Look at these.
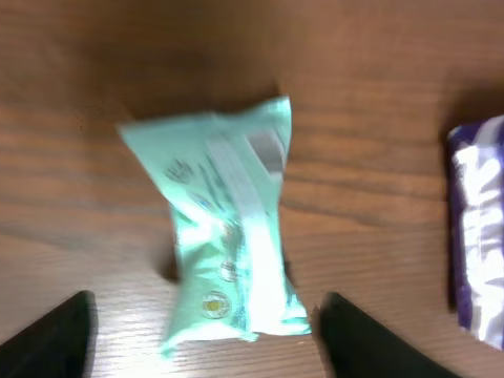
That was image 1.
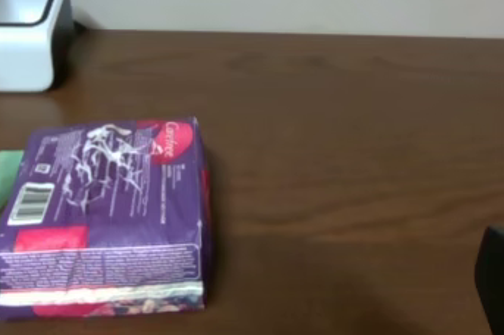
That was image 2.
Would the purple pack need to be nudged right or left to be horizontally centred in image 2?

right

